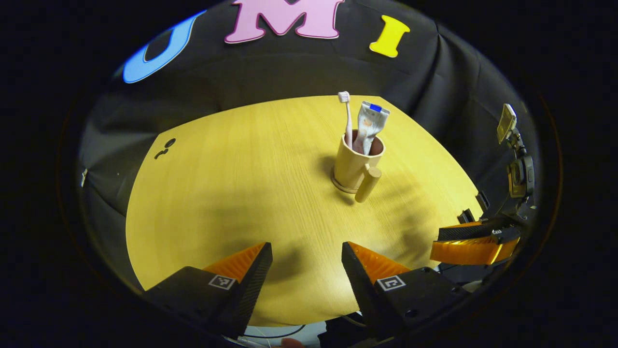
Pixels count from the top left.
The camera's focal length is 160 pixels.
Can you tell if the cup seen at (354, 164) is closer to the camera than the tabletop seen at (241, 183)?
Answer:
Yes
How far does the cup seen at (354, 164) sit from the tabletop seen at (241, 183)? Answer in a sentence.
Answer:
That's roughly 9.3 inches.
Work out how far point (240, 236) is from the camera's viewpoint. Tell me briefly.
Answer:
Close to 9.7 inches.
Of the coaster seen at (341, 187) and point (334, 293), which sits deeper in the scene? Answer in a sentence.
Answer:
I think the coaster seen at (341, 187).
Answer this for the image: point (377, 276) closer to the camera than point (273, 148)?
Answer:
Yes
how far away is point (419, 148) from the camera in this shot
Tell me briefly.
Answer:
Approximately 16.3 inches.
